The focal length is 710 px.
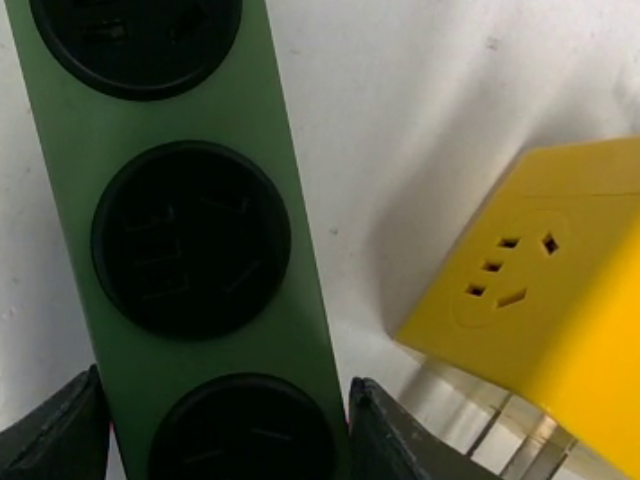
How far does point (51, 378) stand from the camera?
150 millimetres

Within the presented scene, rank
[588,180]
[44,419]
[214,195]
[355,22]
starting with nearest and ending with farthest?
[44,419], [214,195], [588,180], [355,22]

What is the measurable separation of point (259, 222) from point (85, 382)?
0.045 meters

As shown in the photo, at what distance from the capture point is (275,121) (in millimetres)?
135

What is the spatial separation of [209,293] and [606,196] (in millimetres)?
77

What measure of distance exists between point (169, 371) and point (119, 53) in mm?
58

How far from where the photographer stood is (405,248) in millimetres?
175

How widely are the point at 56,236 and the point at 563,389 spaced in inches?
4.16

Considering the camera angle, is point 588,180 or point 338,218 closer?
point 588,180

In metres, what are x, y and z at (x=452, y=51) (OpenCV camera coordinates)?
(0.031, -0.045, 0.177)

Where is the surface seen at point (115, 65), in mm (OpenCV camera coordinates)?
(-35, -30, 122)

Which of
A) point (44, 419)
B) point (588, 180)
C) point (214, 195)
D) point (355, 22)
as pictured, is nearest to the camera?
point (44, 419)

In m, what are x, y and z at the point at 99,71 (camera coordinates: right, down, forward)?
(-0.038, -0.029, 0.122)

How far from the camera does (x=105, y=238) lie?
0.123 m

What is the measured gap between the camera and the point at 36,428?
0.104 m

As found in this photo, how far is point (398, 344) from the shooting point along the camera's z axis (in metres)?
0.175

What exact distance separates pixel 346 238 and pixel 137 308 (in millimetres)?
61

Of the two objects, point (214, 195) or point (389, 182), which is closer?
point (214, 195)

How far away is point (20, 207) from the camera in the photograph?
14.7 cm

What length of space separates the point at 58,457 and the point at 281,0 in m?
0.110

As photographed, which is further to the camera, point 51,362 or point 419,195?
point 419,195

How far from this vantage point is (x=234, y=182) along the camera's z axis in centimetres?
12.9

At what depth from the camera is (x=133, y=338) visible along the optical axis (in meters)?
0.128
